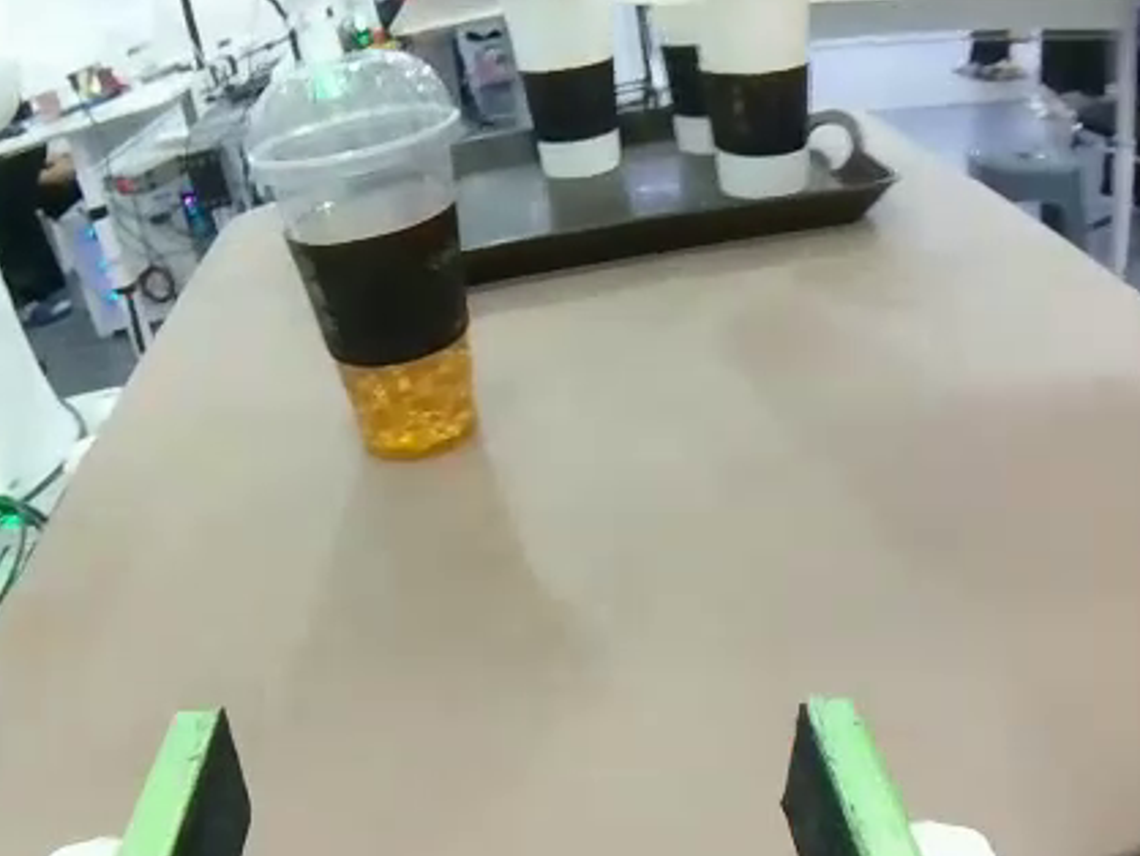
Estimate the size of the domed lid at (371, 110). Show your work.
Actual size ≈ 8.3 cm
Opposite edges: (249, 133), (448, 96)
Size in the image = √((448 − 249)² + (133 − 96)²) = 202 px
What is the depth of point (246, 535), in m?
0.421
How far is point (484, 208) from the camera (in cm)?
73.2
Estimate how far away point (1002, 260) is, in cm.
53.3
